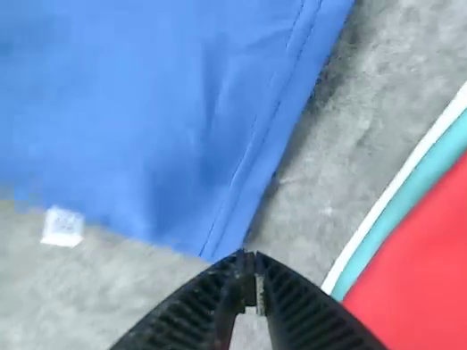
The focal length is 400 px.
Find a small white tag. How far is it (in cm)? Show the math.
Position in the image: (62, 226)
Edge pixels: (43, 223), (83, 230)
Span in pixels = √((83 - 43)² + (230 - 223)²) = 41 px
Physical span ≈ 2.0 cm
Distance = focal length × physical span / span in pixels = 400 × 2.0 / 41 = 19.5 cm
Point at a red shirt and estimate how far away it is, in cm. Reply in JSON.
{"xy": [464, 269], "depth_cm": 17.3}
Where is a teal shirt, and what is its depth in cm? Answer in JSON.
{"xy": [402, 205], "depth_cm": 17.7}
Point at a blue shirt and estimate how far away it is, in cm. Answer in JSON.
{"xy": [153, 107], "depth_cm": 18.4}
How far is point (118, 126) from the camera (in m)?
0.187
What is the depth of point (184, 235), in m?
0.203
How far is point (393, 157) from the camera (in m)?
0.195
